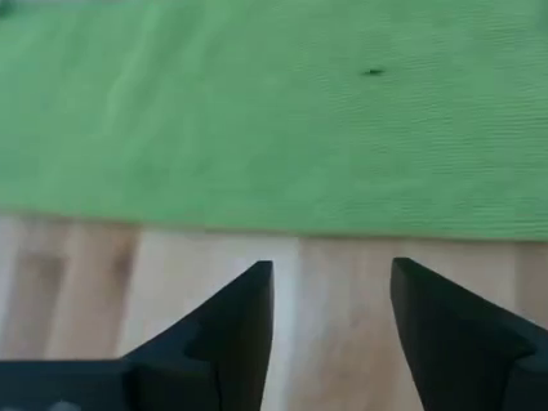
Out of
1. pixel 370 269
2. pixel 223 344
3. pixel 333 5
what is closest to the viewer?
pixel 223 344

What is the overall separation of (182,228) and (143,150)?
56mm

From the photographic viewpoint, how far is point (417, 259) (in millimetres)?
178

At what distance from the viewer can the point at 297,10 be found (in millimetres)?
235

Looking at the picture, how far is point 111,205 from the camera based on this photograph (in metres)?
0.237

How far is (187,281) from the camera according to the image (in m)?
0.210

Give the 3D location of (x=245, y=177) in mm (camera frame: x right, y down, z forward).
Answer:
(-14, -14, 215)

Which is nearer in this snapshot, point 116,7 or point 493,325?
point 493,325

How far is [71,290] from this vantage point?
23.0cm

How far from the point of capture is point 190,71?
24.7 centimetres

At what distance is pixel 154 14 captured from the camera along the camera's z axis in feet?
0.885

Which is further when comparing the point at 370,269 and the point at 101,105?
the point at 101,105

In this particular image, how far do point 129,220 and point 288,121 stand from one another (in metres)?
0.101

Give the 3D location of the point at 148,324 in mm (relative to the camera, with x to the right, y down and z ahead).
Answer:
(-62, 59, 210)

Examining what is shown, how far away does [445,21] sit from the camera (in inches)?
8.04

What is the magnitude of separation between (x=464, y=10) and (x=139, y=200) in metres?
0.195

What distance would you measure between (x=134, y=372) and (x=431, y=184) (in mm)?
172

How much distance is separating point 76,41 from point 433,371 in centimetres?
30.0

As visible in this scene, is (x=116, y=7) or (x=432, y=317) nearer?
(x=432, y=317)

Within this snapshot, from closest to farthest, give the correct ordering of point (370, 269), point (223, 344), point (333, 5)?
point (223, 344)
point (370, 269)
point (333, 5)

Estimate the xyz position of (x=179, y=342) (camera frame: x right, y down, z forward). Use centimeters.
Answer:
(-1.4, 2.1, 6.4)

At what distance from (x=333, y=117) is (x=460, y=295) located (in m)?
0.143

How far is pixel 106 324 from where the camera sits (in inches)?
8.56
